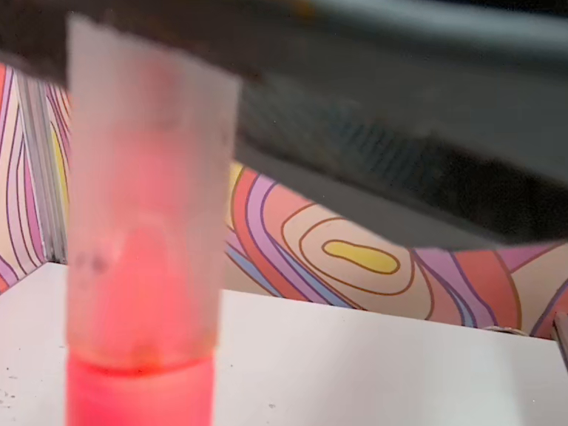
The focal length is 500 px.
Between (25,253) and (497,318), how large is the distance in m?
0.696

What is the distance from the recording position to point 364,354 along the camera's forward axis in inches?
23.68

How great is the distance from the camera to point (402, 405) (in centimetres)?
53.2

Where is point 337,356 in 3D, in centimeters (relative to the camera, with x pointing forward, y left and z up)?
(59.8, -5.2, -15.0)

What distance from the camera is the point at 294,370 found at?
56.6cm

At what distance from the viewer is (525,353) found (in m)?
0.625

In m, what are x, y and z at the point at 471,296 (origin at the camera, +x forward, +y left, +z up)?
(0.720, -0.214, -0.099)

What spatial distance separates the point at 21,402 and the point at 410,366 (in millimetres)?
418

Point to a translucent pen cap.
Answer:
(147,201)

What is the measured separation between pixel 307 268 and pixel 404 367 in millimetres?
208

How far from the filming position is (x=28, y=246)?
0.793m

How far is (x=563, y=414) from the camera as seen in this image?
541 millimetres

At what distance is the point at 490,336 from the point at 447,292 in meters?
0.085

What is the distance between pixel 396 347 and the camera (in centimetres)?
62.1

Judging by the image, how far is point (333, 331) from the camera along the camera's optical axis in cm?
64.4
